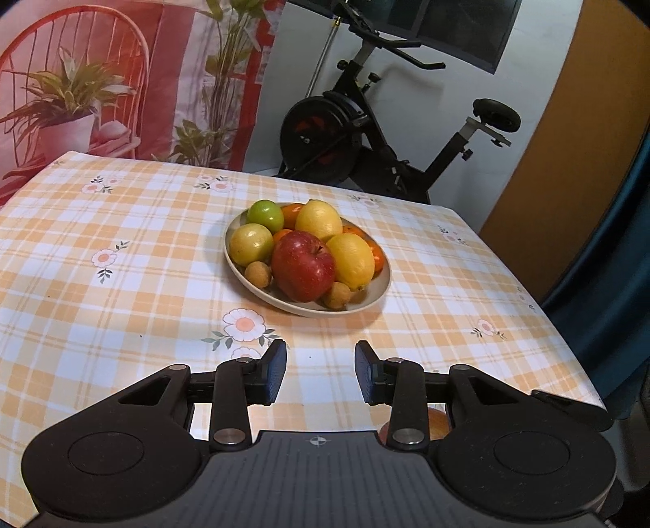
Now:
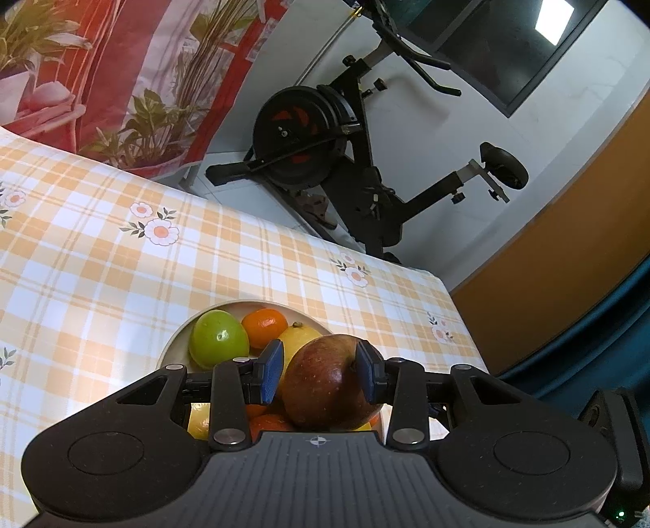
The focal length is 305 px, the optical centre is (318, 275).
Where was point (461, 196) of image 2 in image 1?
[469, 152]
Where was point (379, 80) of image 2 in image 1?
[371, 74]
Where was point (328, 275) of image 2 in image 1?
[345, 202]
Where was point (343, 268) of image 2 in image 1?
[358, 199]
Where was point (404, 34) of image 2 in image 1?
[383, 29]
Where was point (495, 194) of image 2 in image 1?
[497, 141]
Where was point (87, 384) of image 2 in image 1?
[179, 251]
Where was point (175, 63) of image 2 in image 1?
[201, 96]
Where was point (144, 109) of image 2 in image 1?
[185, 135]
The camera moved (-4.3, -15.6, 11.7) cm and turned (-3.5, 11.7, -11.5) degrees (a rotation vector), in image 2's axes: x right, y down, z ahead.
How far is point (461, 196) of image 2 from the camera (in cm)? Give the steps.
Match in image 1: (469, 152)
Lens distortion: too large to triangulate
Depth ≈ 96.6 cm
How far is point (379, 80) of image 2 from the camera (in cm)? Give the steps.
Match in image 1: (371, 74)
Lens distortion: too large to triangulate
Depth ≈ 95.3 cm
